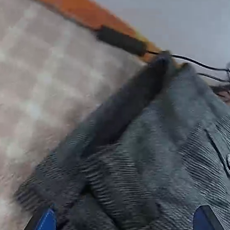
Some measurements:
The scene depth at pixel <186, 75> is 27.4cm.
The 3D distance between pixel <217, 0> and pixel <91, 223> comes to 35.3cm.
The Euclidean distance from pixel <91, 194> to pixel <79, 203> measures 1.0cm.
Pixel <217, 0> has a depth from the camera of 33.6cm.
Pixel <91, 223> sits 13.8cm from the camera.
The camera sees pixel <79, 203> at a depth of 14.5cm.
The estimated distance from pixel <186, 75> to pixel <21, 111> is 18.0cm.
Weighing pixel <91, 194> against pixel <21, 111> for camera distance, the nearer is pixel <91, 194>.
